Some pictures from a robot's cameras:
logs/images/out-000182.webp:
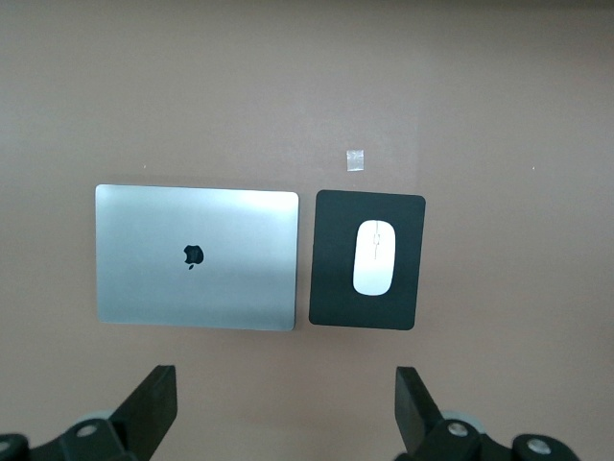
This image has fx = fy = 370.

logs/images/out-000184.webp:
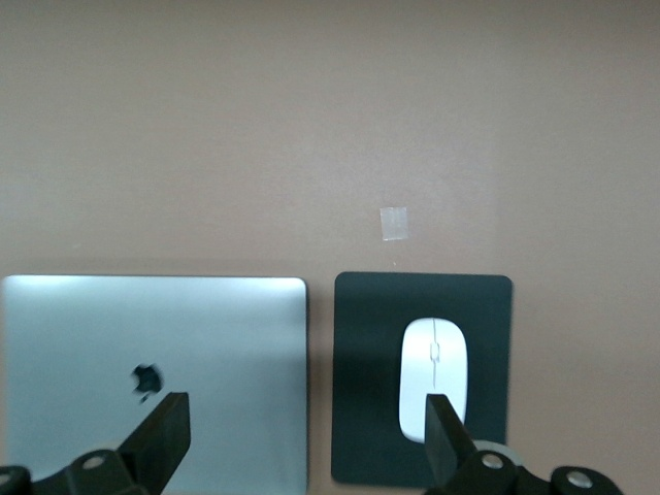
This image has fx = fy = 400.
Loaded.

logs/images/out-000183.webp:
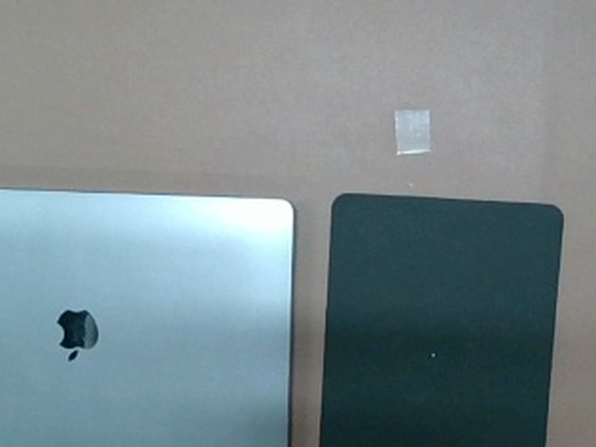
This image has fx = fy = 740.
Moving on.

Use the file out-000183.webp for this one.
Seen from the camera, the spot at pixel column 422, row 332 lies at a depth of 52 centimeters.
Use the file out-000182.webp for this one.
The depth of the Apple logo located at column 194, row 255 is 56 centimeters.
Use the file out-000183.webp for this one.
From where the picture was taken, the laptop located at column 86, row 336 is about 54 centimeters away.
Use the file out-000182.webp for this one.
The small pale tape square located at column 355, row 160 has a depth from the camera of 55 centimeters.
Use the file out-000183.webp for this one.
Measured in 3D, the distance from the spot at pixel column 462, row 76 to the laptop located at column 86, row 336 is 33 centimeters.
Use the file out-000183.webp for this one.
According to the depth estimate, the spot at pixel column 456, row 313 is 52 centimeters from the camera.
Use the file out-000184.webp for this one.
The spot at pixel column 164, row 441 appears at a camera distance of 13 centimeters.
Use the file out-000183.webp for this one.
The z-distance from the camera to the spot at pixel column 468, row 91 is 51 centimeters.
